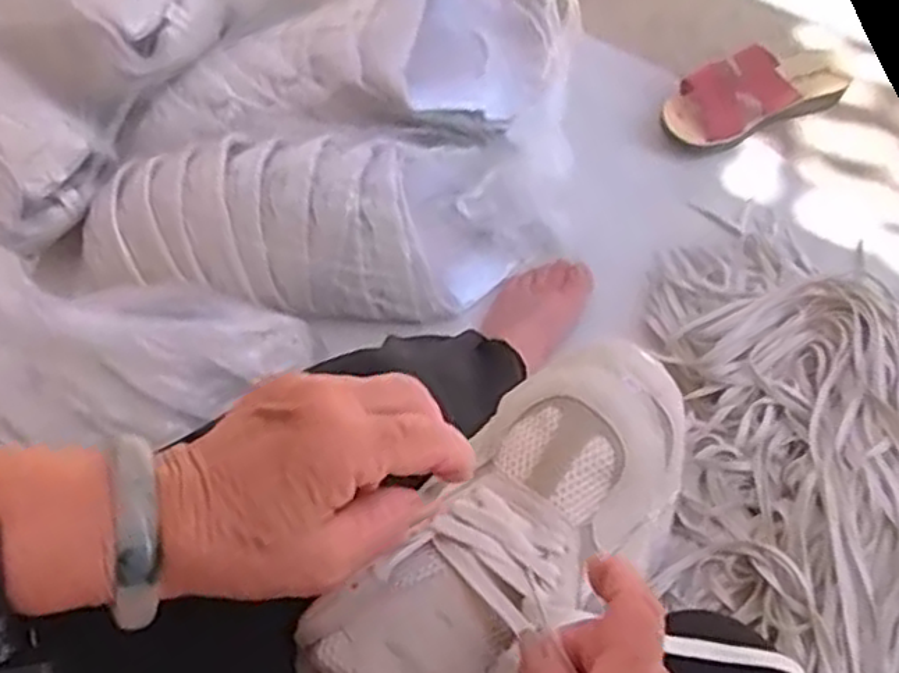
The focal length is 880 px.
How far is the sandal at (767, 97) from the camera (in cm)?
97.7
